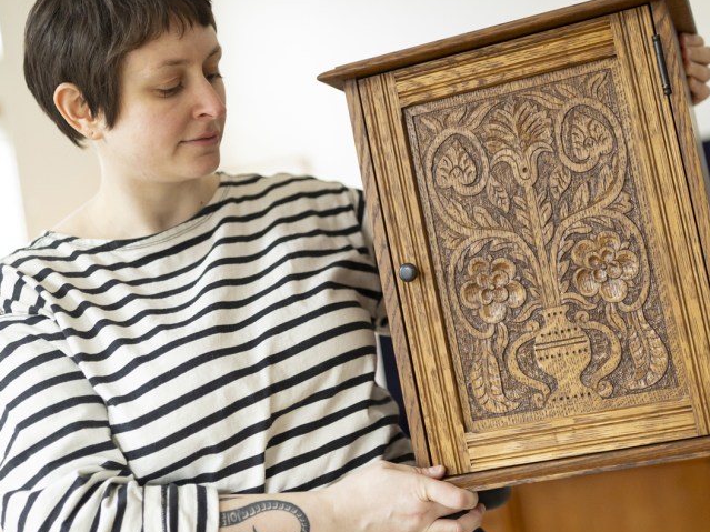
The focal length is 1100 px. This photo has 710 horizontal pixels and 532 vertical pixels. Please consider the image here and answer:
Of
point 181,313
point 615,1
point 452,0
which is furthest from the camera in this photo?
point 452,0

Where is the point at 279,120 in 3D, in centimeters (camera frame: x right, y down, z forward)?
(-28, -54, 405)

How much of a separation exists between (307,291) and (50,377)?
0.88 ft

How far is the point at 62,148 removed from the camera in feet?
12.6

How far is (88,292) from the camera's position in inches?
44.2

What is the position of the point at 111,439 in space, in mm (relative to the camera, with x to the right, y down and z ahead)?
(-237, 169, 1073)

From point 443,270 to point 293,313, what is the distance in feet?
0.60

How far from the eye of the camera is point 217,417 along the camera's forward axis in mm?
1065

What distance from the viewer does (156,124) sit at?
109 cm

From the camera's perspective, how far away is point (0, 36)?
3632mm

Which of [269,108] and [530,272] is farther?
[269,108]

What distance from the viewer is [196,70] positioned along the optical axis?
1.10 metres

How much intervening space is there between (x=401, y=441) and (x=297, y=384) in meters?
0.15

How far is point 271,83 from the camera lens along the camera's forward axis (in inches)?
160

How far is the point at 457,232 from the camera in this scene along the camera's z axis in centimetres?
101

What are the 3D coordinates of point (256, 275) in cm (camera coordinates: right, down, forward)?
(-10, 1, 115)

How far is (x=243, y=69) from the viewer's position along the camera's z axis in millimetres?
4094

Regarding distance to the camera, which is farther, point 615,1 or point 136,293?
point 136,293

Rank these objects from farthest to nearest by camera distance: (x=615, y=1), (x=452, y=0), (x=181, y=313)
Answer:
(x=452, y=0), (x=181, y=313), (x=615, y=1)

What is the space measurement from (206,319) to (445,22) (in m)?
2.94

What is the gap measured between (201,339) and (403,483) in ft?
0.82

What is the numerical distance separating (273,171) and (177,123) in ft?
9.98
